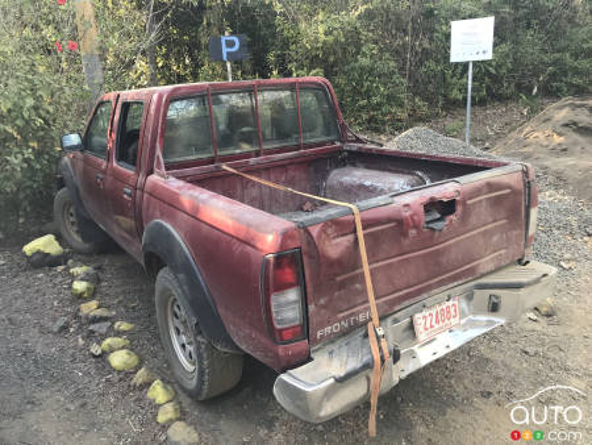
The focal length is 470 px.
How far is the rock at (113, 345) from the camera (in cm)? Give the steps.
Edge pixels: (100, 348), (128, 340)
True span ≈ 21.5 cm
Span in pixels = √((128 − 100)² + (348 − 340)²) = 29 px
Distance from the camera = focal length × true span / span in pixels = 470 × 21.5 / 29 = 348.4 cm
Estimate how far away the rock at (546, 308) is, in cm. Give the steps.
Edge pixels: (534, 308), (555, 308)
True span ≈ 16.9 cm
Span in pixels = 555 − 534 = 21 px
Distance from the camera = focal length × true span / span in pixels = 470 × 16.9 / 21 = 378.2 cm
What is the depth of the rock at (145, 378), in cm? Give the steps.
Edge pixels: (151, 369), (135, 387)
True span ≈ 15.9 cm
Span in pixels = √((151 − 135)² + (387 − 369)²) = 24 px
Distance from the camera = focal length × true span / span in pixels = 470 × 15.9 / 24 = 311.4 cm
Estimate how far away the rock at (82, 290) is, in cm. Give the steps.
Edge pixels: (71, 288), (94, 288)
True span ≈ 20.8 cm
Span in pixels = 94 − 71 = 23 px
Distance from the camera = focal length × true span / span in pixels = 470 × 20.8 / 23 = 425.0 cm
